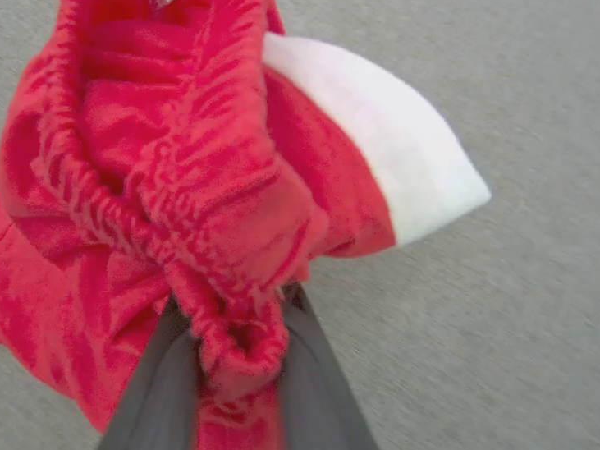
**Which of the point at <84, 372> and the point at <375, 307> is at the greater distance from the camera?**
The point at <375, 307>.

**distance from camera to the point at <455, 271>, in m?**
0.200 meters.

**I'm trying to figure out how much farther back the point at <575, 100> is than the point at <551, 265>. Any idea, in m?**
0.035 meters.

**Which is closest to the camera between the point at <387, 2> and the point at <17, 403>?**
The point at <17, 403>.

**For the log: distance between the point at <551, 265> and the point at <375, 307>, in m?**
0.092 meters.

